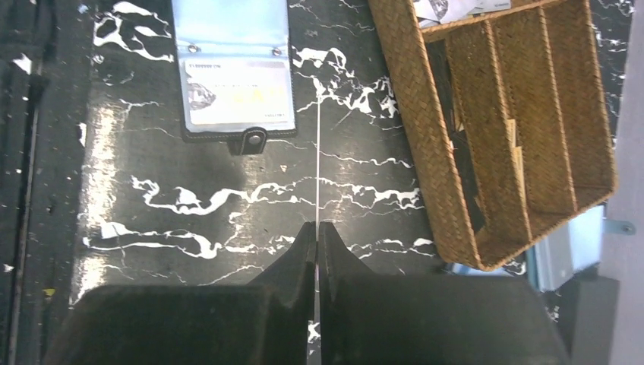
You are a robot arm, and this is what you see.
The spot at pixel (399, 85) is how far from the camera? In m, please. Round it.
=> approx. 0.34 m
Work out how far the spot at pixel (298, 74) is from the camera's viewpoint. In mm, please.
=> approx. 317 mm
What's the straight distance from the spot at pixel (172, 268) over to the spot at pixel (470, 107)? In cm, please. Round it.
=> approx. 35 cm
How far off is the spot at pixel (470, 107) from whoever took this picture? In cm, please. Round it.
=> approx. 37 cm
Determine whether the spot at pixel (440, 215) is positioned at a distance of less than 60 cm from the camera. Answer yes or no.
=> yes
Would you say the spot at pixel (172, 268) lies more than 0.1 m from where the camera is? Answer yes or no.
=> yes
